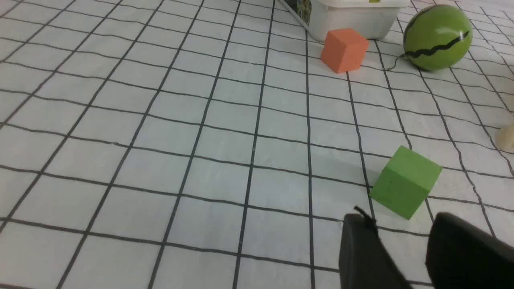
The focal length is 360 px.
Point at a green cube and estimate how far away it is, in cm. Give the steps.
Pixel: (406, 187)
Edge pixels: (388, 208), (421, 155)
Apparent span = √((421 − 388)² + (208 − 155)²) = 62 px
Real span ≈ 4.7 cm
Depth = focal length × real span / apparent span = 360 × 4.7 / 62 = 27.3 cm
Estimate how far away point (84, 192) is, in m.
0.243
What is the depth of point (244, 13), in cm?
48.4
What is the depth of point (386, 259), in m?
0.091
